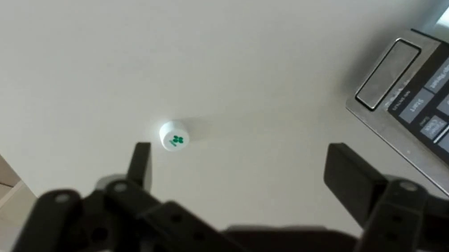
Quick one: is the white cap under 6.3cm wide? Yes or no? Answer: Yes
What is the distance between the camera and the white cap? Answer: About 33.7cm.
